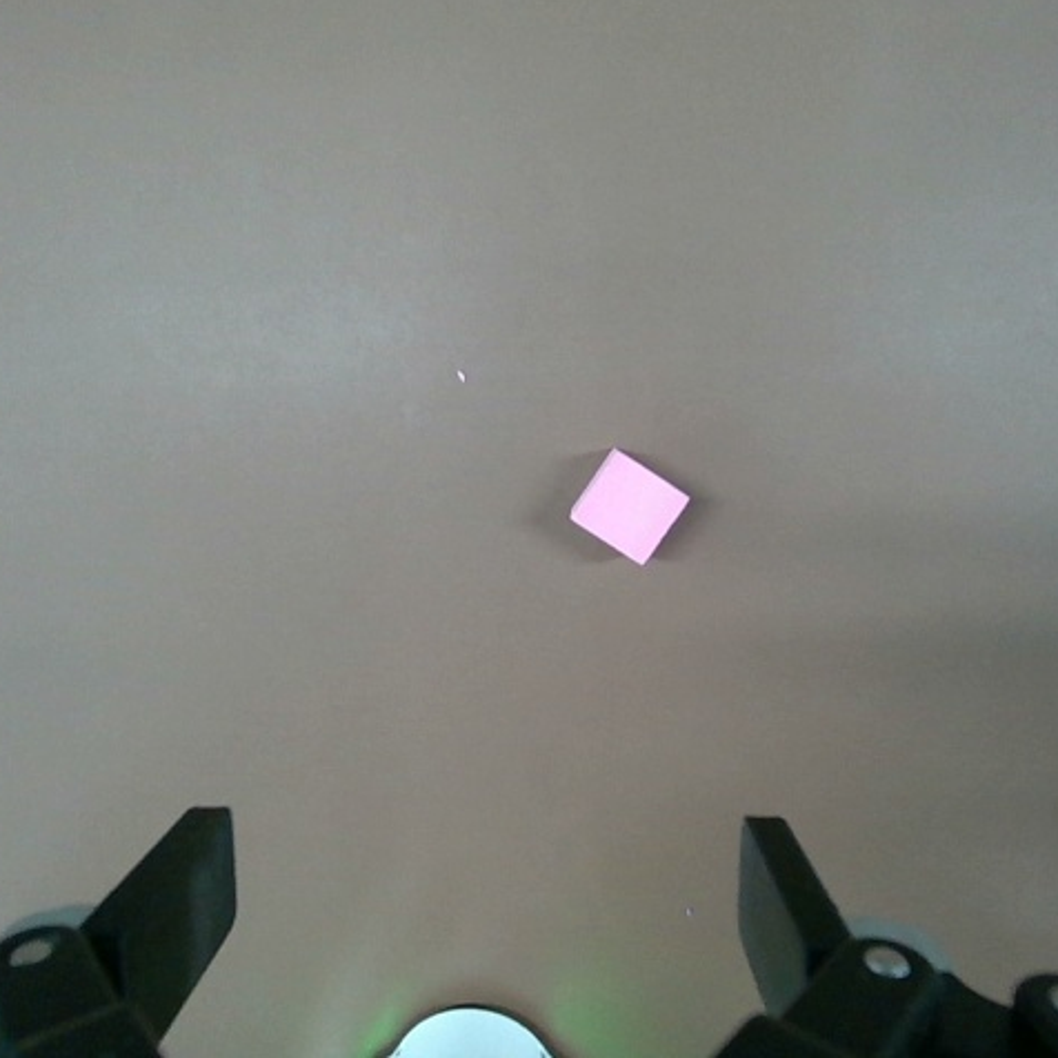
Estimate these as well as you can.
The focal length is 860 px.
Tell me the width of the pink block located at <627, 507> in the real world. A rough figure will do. To fit around the pink block located at <627, 507>, the fingers should spread 6 centimeters.
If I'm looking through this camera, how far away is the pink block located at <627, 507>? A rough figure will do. The z-distance from the camera to the pink block located at <627, 507> is 61 centimeters.
